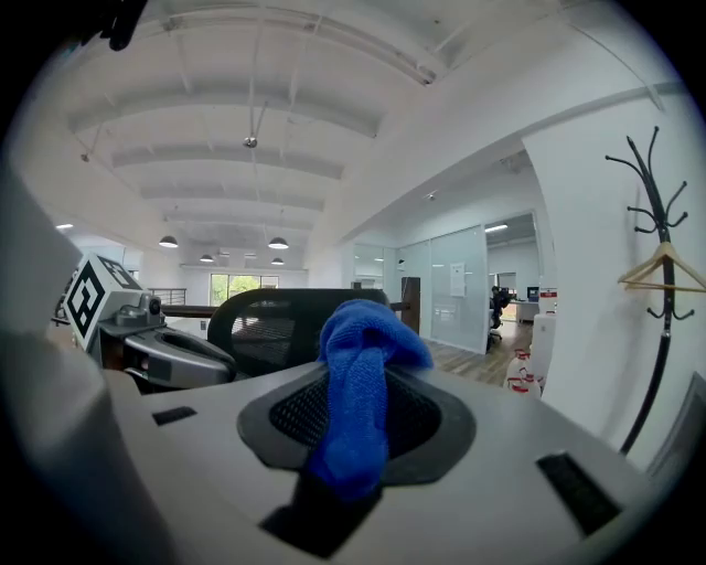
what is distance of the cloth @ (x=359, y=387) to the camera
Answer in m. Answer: 0.078 m or so.
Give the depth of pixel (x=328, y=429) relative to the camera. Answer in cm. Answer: Its depth is about 8.0 cm.
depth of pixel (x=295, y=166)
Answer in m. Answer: About 2.961 m from the camera.
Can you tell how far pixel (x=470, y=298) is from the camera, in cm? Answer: The camera is 281.7 cm from pixel (x=470, y=298).
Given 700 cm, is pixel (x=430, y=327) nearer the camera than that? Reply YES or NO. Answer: YES
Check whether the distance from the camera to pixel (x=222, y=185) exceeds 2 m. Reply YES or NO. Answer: YES
